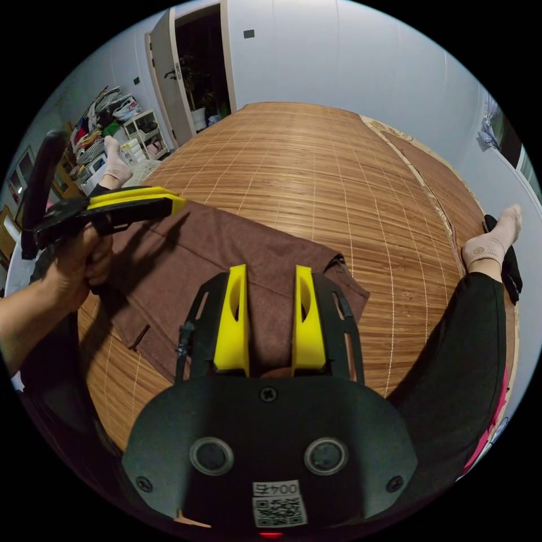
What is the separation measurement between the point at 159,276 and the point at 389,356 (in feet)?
1.05

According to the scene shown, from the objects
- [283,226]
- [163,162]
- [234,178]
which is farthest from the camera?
[163,162]

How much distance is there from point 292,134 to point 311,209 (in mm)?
392

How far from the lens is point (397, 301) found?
0.579 ft

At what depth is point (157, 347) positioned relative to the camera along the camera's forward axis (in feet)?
0.50

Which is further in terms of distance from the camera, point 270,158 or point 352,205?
point 270,158

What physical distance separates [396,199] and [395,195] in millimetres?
20

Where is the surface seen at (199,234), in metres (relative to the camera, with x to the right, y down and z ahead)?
(-0.102, -0.055, 0.203)

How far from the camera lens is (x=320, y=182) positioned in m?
0.28

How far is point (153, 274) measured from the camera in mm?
183

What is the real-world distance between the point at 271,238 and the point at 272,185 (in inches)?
5.86

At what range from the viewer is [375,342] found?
15.9 cm

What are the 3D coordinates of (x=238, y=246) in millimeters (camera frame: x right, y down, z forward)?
(-42, -34, 192)

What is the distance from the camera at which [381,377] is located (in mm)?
141

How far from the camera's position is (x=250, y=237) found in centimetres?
19.5

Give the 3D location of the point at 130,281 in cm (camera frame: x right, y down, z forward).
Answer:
(-21.2, 1.1, 17.9)

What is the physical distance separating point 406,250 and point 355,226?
0.10 metres

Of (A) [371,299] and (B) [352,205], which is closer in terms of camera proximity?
(A) [371,299]

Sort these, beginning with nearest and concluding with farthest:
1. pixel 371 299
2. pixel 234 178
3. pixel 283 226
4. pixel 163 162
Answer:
pixel 371 299, pixel 283 226, pixel 234 178, pixel 163 162

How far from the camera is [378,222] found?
23.2cm

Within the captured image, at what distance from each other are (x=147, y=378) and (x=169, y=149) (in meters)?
2.89

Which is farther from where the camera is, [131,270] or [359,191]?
[359,191]

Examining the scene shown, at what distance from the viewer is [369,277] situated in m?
0.19
